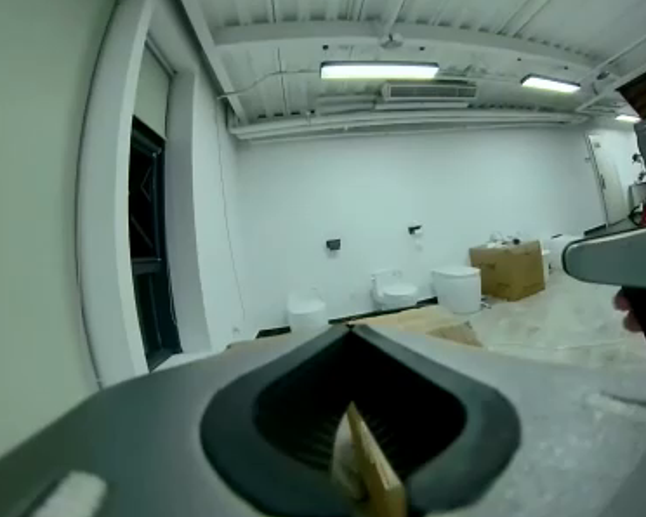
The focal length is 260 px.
The estimated depth of the spot at pixel [219, 347] from the camera is one hundred ninety-three centimetres.
Relative to the camera, the spot at pixel [468, 7] sits at a depth of one hundred forty-six centimetres.
Looking at the spot at pixel [296, 73] and the spot at pixel [560, 196], the camera sits closer to the spot at pixel [296, 73].
In this image, the depth of the spot at pixel [431, 226] is roughly three hundred thirty-three centimetres.
The spot at pixel [382, 122] appears at a camera distance of two hundred ninety-six centimetres.
Between the spot at pixel [219, 347] and the spot at pixel [382, 122], the distance is three hundred centimetres.
The spot at pixel [469, 306] is at a depth of two hundred eighty-one centimetres.
